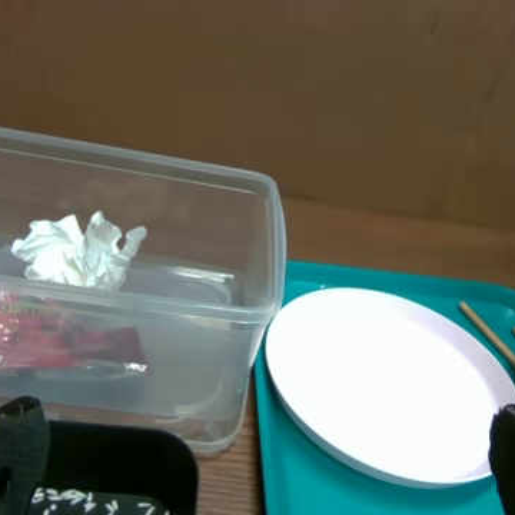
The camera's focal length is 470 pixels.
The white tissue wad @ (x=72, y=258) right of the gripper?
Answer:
No.
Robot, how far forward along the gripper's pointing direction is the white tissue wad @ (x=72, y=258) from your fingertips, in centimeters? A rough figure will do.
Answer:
22 cm.
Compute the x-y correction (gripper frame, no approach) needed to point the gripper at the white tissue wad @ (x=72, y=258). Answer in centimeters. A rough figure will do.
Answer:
Left: 14 cm, down: 7 cm.
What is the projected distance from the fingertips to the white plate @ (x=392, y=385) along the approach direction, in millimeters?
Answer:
194 mm.
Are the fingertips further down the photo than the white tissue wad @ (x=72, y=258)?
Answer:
Yes.
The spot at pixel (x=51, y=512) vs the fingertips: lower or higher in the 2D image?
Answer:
Lower.
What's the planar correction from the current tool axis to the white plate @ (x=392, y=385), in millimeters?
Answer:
Right: 89 mm, down: 160 mm.
